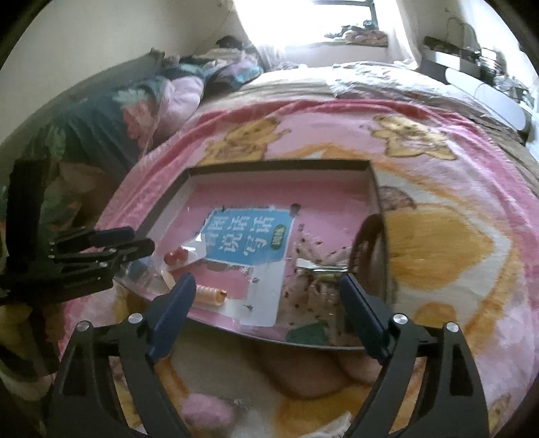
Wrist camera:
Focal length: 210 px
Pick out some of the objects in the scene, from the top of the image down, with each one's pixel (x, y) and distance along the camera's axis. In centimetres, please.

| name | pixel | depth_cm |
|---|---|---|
| pink rectangular box | [327, 202] | 25.5 |
| blue and white card | [250, 237] | 24.2 |
| red berry | [181, 254] | 22.7 |
| red berry | [169, 258] | 22.7 |

